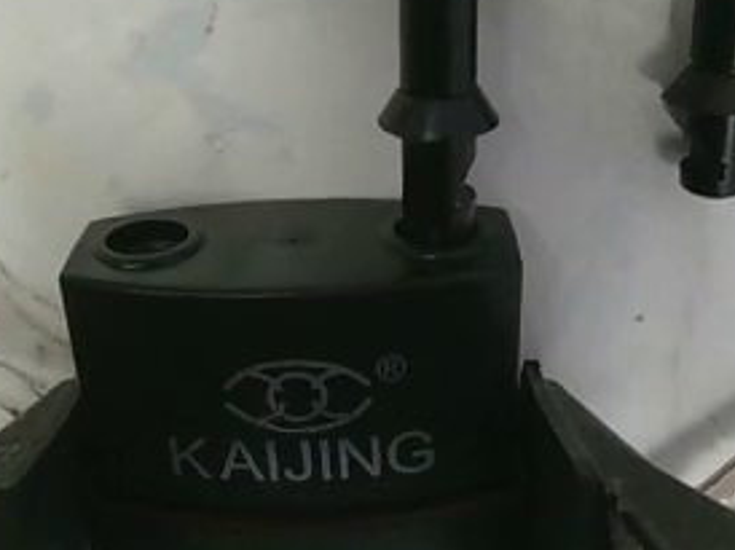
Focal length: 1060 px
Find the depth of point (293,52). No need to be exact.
Depth: 0.13m.
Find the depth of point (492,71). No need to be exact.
Depth: 0.13m.
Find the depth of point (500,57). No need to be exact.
Depth: 0.13m.
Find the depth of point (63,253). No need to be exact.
Depth: 0.14m.
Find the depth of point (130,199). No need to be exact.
Depth: 0.14m.
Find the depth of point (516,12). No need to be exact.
Depth: 0.12m.
